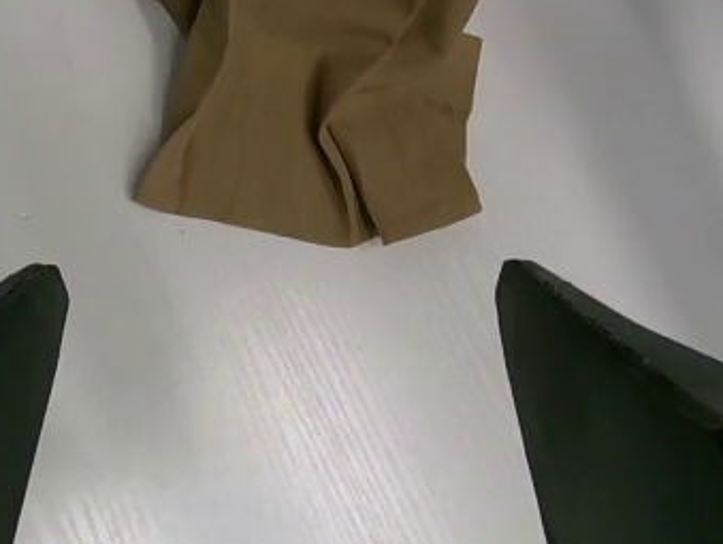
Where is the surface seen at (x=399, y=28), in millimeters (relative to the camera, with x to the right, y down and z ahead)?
(17, -112, 377)

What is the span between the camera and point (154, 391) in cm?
36.1

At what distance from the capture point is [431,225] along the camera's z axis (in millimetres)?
415

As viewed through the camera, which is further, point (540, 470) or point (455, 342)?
point (455, 342)

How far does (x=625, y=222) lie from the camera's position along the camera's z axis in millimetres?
482

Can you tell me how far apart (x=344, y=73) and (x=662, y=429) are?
32.3cm

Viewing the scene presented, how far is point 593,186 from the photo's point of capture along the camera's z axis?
477 mm

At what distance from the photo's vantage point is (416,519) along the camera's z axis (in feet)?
1.321

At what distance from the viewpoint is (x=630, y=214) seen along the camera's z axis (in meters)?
0.485

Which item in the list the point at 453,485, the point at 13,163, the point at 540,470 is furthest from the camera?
the point at 453,485

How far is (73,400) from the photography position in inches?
13.64

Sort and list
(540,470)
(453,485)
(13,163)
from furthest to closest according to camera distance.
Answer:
(453,485)
(13,163)
(540,470)

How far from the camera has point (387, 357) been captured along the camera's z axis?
409mm

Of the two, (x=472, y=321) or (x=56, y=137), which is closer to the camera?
(x=56, y=137)

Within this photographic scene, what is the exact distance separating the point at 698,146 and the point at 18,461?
1.561ft

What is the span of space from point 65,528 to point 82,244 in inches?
4.57

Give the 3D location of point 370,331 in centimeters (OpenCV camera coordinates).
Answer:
(0.3, 2.7, 40.7)

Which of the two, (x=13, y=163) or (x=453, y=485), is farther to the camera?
(x=453, y=485)

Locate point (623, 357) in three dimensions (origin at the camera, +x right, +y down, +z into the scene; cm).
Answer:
(3.1, 1.0, 10.3)

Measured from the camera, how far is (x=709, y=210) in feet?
1.673

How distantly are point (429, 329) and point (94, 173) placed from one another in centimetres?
17.7

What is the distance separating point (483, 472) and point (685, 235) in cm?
19.0

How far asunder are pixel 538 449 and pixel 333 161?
0.274 m
